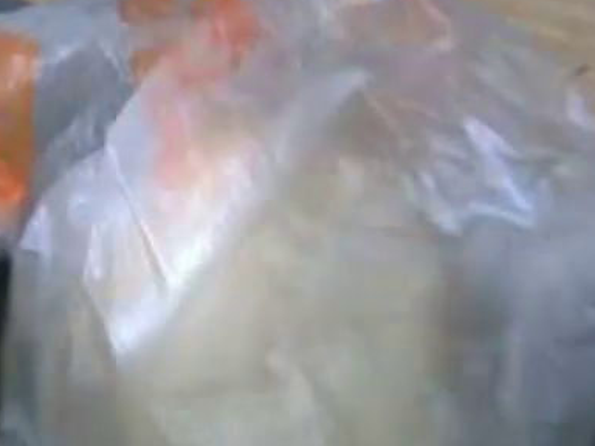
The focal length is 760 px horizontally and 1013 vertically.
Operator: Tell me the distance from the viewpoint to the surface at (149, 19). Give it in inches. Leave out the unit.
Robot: 5.5
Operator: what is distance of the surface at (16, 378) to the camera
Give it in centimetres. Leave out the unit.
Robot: 11.1
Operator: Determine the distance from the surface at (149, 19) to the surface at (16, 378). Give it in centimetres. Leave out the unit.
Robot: 5.6
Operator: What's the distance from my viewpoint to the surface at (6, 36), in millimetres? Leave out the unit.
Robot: 134
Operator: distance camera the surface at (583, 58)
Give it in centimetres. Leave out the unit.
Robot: 23.0
